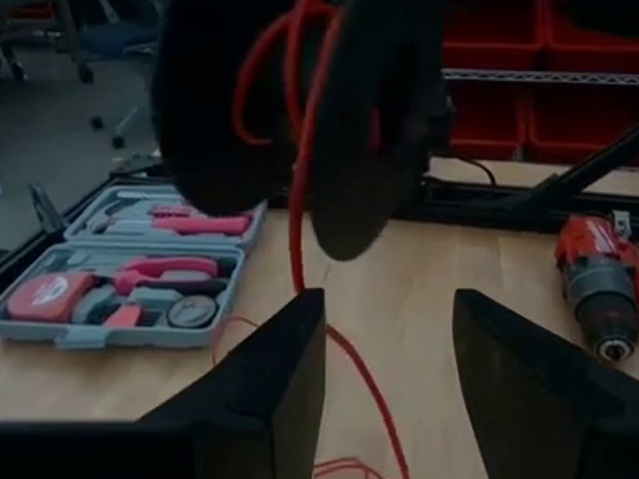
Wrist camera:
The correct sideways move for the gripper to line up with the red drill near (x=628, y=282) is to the right.
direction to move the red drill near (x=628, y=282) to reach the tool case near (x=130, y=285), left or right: left
